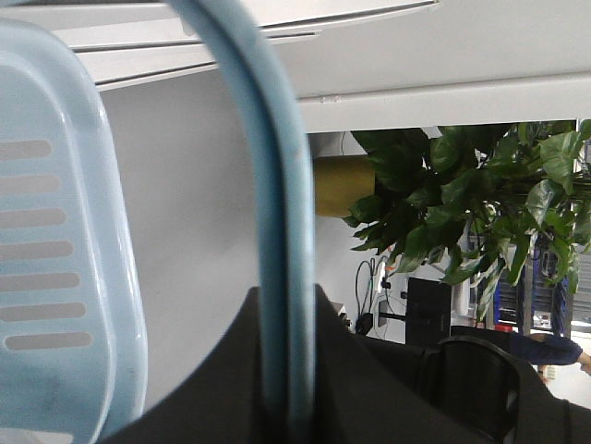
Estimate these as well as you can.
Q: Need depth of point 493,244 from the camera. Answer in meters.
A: The camera is 1.633m from point 493,244.
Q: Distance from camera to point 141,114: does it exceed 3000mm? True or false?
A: false
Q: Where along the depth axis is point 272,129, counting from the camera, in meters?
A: About 0.079m from the camera.
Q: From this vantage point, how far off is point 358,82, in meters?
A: Somewhere near 1.309m.
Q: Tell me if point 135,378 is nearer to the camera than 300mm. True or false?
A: true
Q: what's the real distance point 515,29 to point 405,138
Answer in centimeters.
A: Somewhere around 60.8cm.
